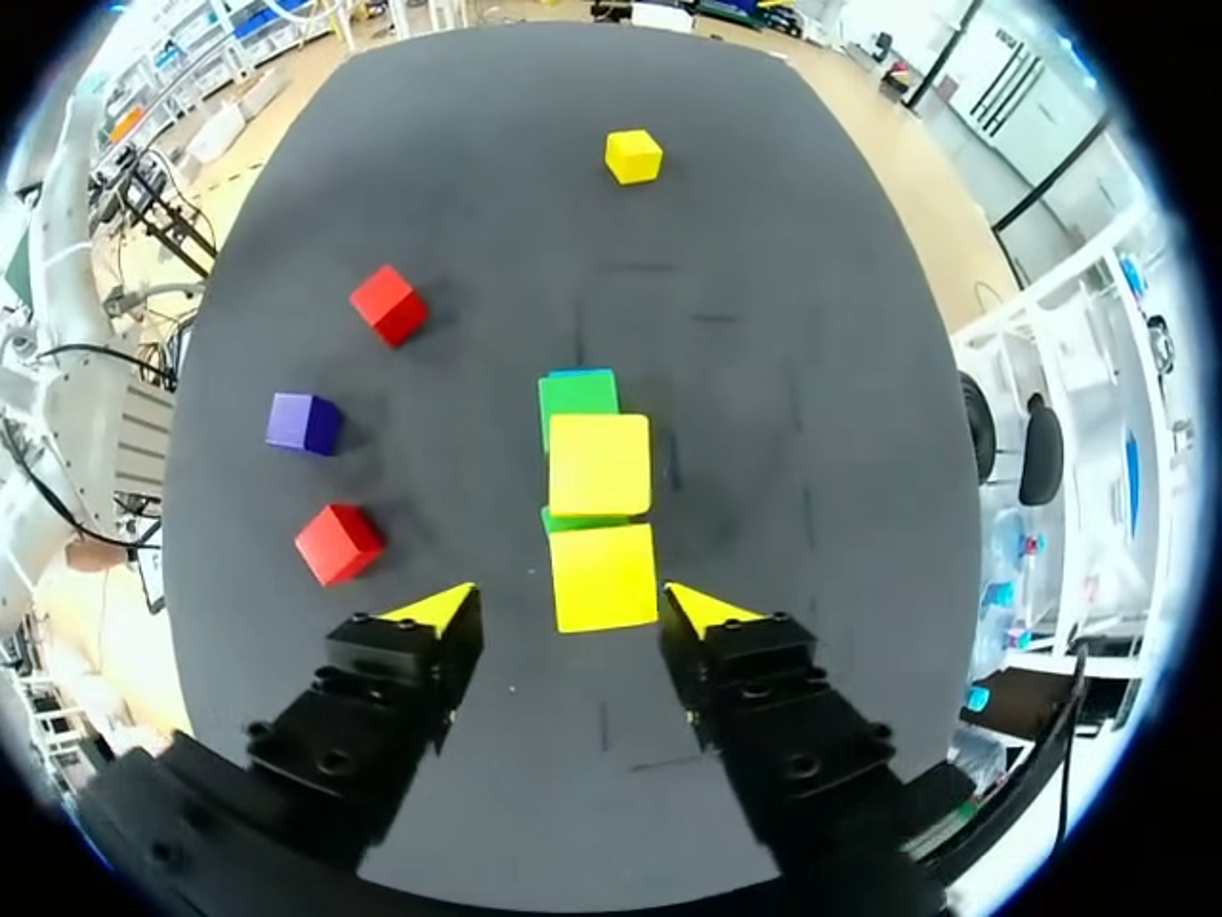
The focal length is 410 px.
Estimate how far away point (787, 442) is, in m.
0.22
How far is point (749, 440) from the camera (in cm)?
21.8
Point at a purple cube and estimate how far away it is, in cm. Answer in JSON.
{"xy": [302, 421], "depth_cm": 17.3}
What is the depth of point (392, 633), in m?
0.07
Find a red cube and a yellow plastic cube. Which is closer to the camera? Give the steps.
Red cube: at (388, 300), depth ≈ 18.9 cm
Yellow plastic cube: at (604, 577), depth ≈ 11.4 cm
Depths: 11.4 < 18.9
Answer: yellow plastic cube
